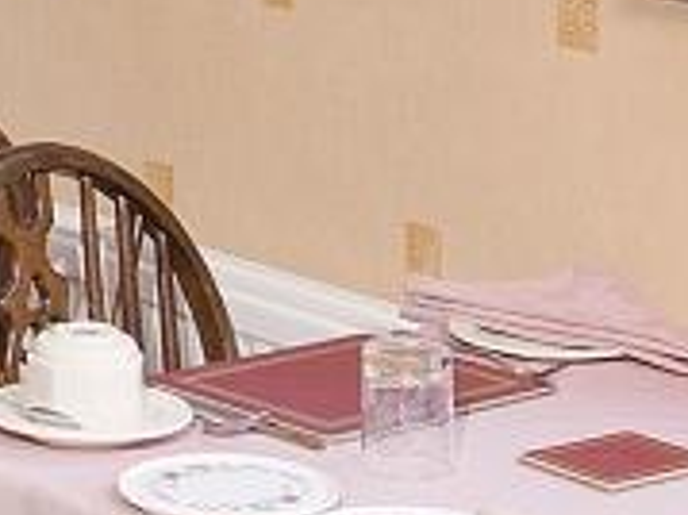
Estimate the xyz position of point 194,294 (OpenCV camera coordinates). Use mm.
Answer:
(-115, 28, 3077)

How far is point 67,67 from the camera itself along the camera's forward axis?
3876 millimetres

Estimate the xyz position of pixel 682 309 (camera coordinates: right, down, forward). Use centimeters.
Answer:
(25, 4, 319)

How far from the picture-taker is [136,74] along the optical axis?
377 centimetres

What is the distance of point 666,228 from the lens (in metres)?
3.19

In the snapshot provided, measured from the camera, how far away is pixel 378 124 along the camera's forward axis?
3.45 metres

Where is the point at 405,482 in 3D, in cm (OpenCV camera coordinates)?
(3, 14, 250)

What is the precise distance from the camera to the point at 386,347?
2602 mm

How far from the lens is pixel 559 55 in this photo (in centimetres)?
325

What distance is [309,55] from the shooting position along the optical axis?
11.6ft

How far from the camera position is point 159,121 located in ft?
12.3

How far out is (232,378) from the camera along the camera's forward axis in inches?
110
